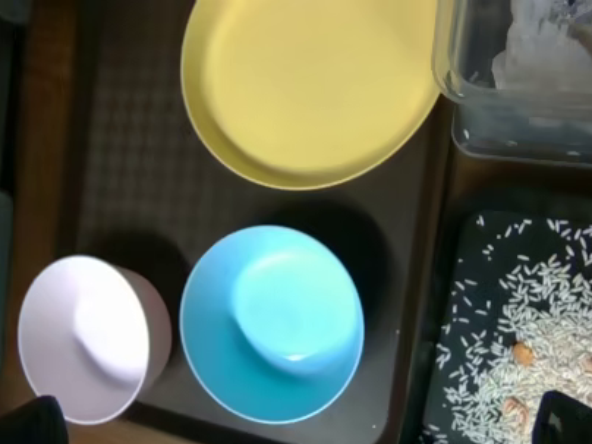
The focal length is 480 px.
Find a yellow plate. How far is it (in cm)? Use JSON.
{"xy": [309, 85], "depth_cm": 32.5}
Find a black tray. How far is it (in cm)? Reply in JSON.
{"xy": [158, 202], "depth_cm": 36.8}
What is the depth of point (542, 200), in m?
0.275
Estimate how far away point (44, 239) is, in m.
0.409
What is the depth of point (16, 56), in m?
0.424
